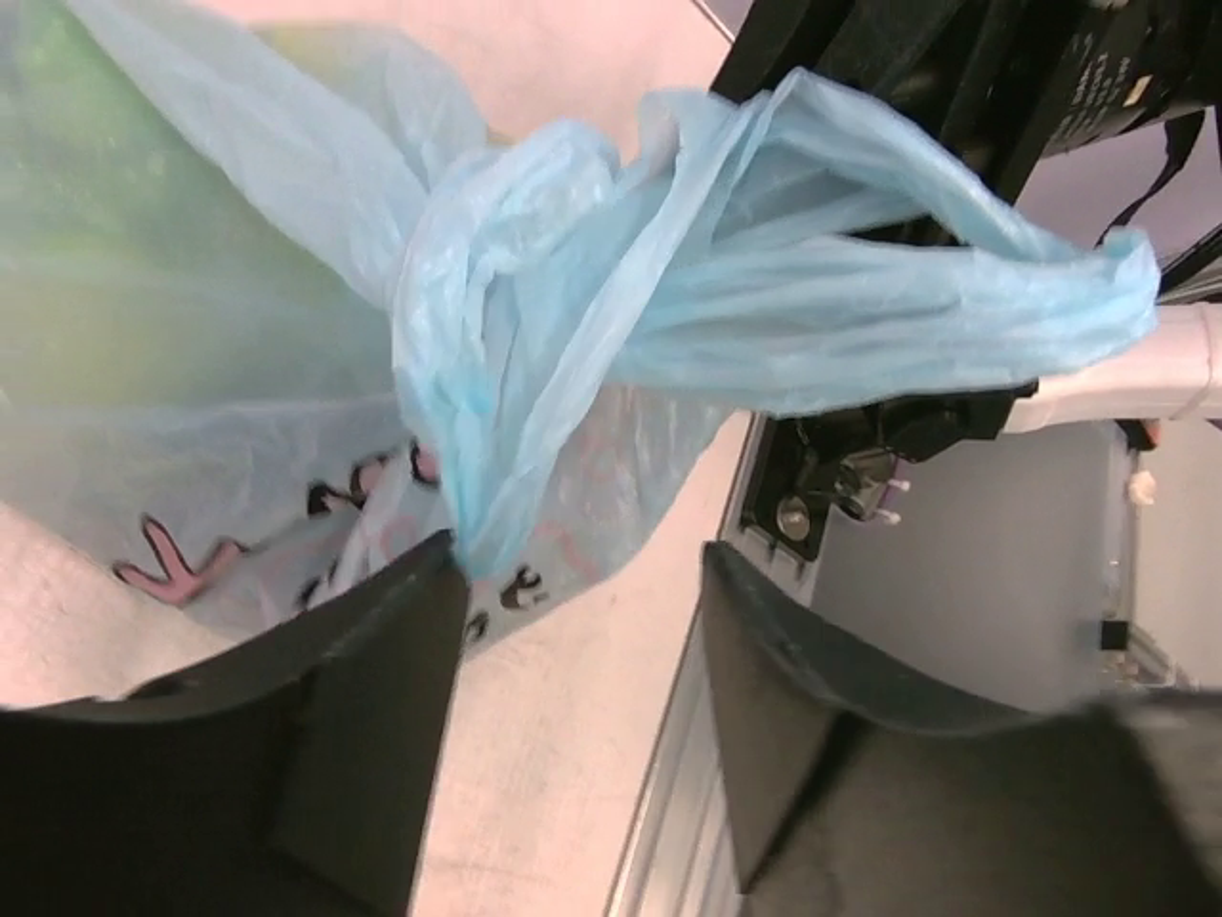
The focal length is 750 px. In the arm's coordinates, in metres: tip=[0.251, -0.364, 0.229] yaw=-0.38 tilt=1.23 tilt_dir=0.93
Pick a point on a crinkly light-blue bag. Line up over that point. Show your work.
Crinkly light-blue bag: at (583, 304)
Where the gripper would land: (308, 607)
Error right in the image ≈ -0.001 m
Error up in the image ≈ 0.052 m
Image right, in the arm's axes = (cos(yaw), sin(yaw)) = (cos(-0.38), sin(-0.38)) = (0.929, -0.371)
Image up, in the arm's axes = (-sin(yaw), cos(yaw)) = (0.371, 0.929)
Move = error right × image right + error up × image up = -0.001 × (0.929, -0.371) + 0.052 × (0.371, 0.929) = (0.018, 0.049) m
New position = tip + move = (0.251, -0.364) + (0.018, 0.049) = (0.269, -0.315) m
Length of the move = √(0.018² + 0.049²) = 0.052 m
Lined up to begin with (within 0.02 m)? 0.052 ≥ 0.02, so no
